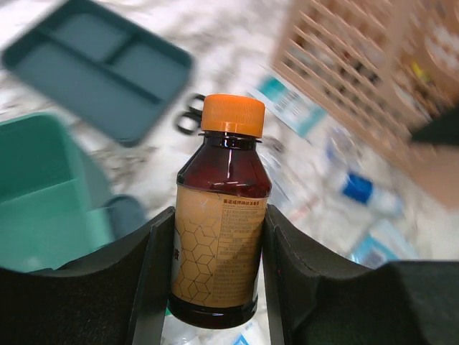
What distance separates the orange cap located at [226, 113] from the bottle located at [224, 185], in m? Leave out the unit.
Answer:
0.030
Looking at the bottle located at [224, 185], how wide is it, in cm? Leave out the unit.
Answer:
3.7
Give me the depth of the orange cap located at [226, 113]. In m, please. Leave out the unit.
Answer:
0.116
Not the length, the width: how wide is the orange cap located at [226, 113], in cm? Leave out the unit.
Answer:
1.5
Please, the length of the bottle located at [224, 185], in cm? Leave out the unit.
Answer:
9.6
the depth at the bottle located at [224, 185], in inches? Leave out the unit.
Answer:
4.4
